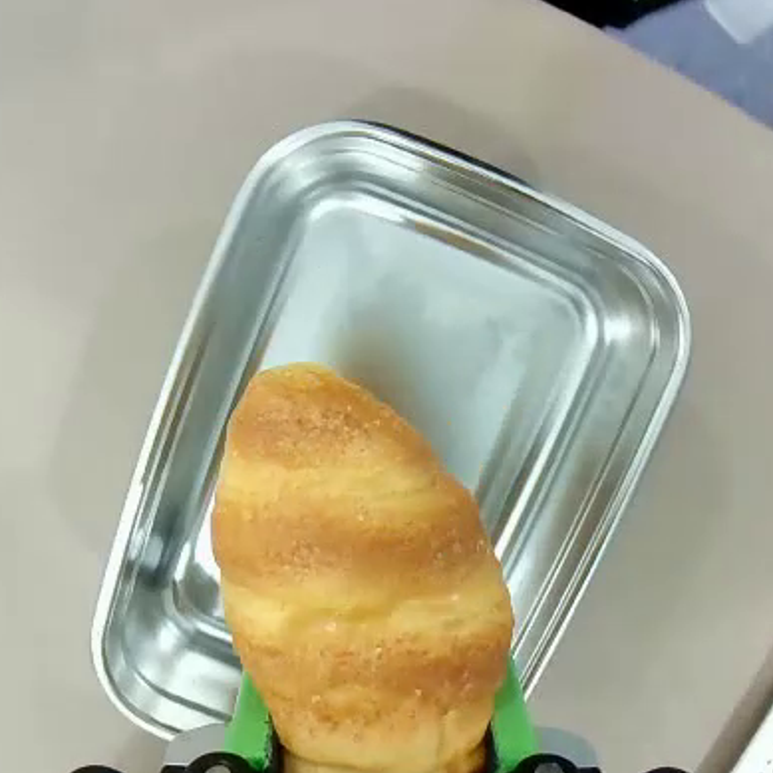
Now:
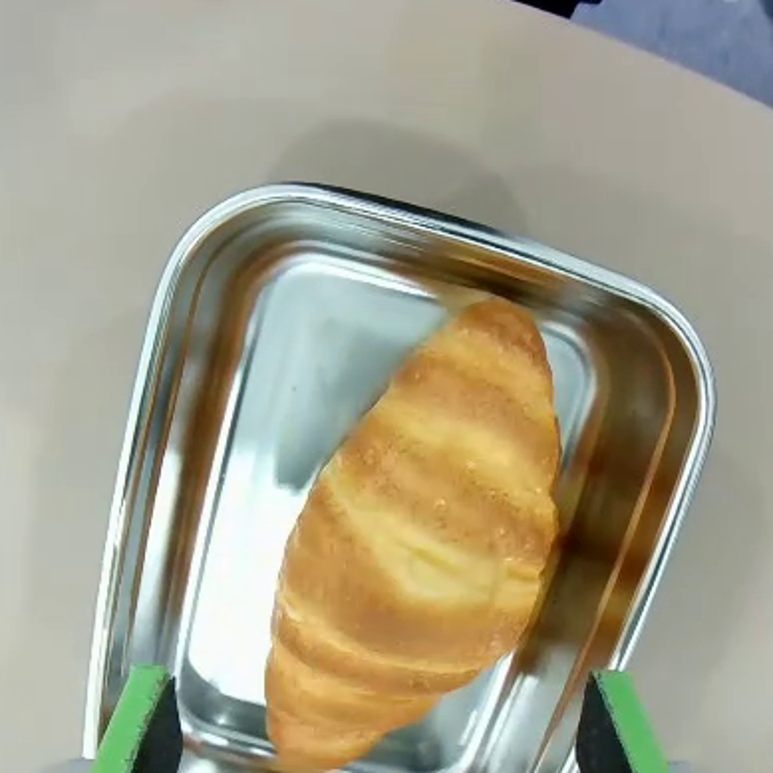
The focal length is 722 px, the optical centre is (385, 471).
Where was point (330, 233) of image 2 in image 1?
[379, 172]
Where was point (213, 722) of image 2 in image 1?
[209, 614]
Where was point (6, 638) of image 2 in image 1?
[21, 518]
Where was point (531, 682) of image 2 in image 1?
hidden
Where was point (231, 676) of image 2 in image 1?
hidden
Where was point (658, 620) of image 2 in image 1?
[623, 562]
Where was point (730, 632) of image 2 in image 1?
[687, 583]
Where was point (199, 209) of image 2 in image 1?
[263, 145]
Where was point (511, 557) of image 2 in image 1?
moved
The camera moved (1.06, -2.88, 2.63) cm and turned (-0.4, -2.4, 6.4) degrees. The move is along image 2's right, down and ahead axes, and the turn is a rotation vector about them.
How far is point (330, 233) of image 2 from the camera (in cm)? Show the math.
Same point in image 1: (379, 172)
Lens distortion: too large to triangulate
Depth by eye ≈ 17.3 cm
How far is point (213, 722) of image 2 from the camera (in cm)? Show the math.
Same point in image 1: (209, 614)
Lens distortion: too large to triangulate
Depth by eye ≈ 23.1 cm
